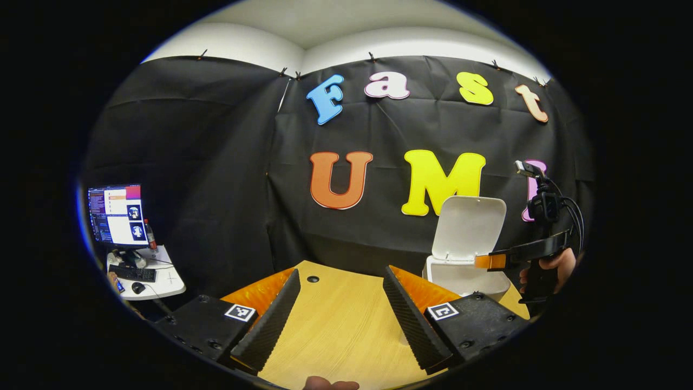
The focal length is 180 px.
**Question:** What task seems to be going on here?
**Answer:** Opening or closing a white box

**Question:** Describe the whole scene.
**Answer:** Black fabric hangs around a wooden table, with large colourful letters fixed to it. A white box with its lid up sits on the right, near a hand and a device with black cables. On the left, a computer monitor and keyboard rest on a white desk, and two gripper jaws reach in from the bottom.

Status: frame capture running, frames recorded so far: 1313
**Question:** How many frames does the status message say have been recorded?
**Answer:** The status message says 1313 frames have been recorded.

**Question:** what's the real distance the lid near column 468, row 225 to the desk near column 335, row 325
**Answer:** ~0.519 meters

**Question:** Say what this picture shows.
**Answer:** A fisheye view shows a gripper's two jaws over a wooden table, with a white lidded box to the right and colourful letters on a black backdrop.

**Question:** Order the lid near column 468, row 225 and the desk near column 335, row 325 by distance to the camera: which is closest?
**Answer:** I'd say the lid.

